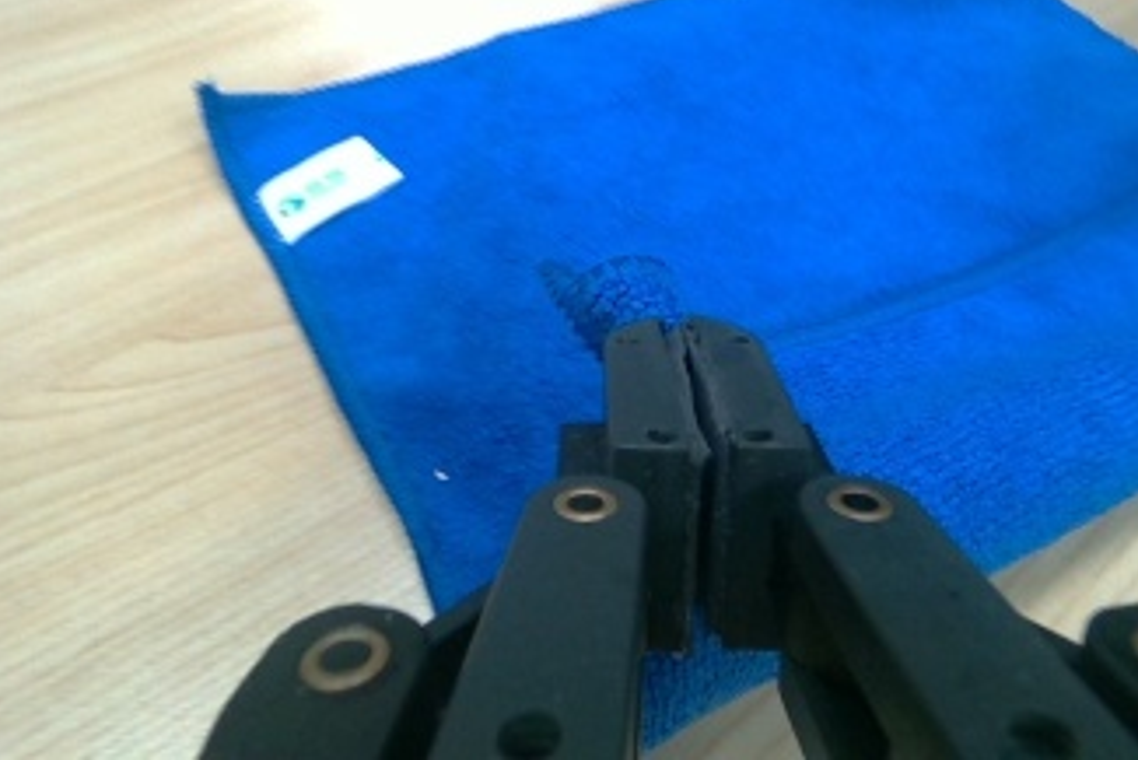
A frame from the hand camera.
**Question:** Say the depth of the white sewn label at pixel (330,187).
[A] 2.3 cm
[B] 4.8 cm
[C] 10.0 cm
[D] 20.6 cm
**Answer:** D

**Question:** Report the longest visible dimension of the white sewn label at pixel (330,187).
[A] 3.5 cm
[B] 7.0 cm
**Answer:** A

